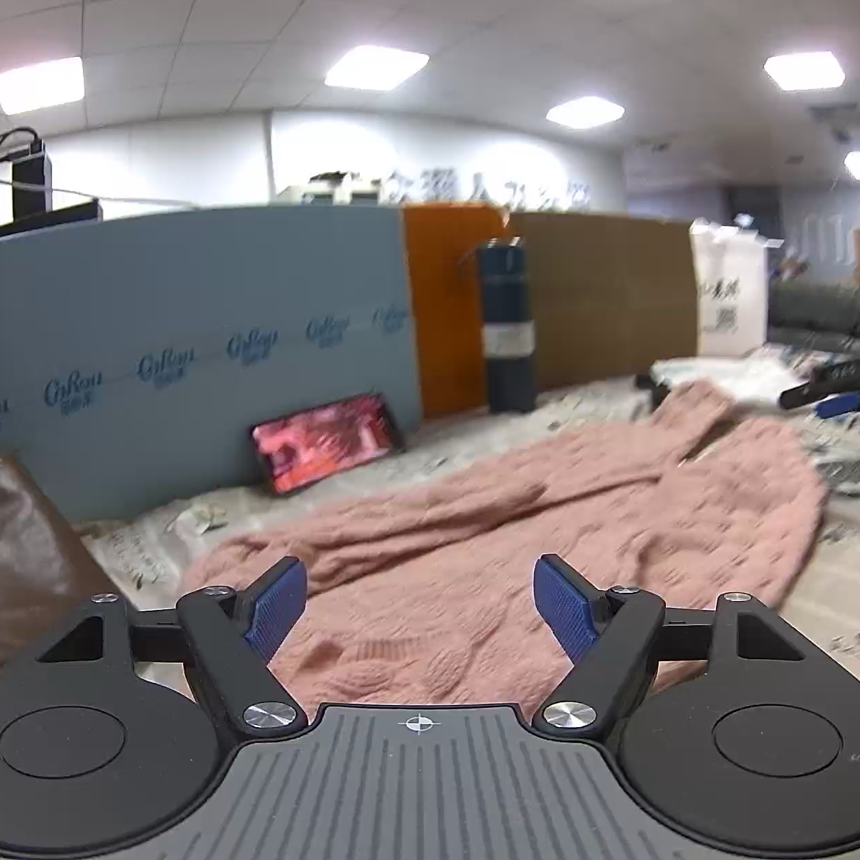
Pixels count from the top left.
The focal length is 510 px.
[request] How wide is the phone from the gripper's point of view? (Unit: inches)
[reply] ~2.7 in
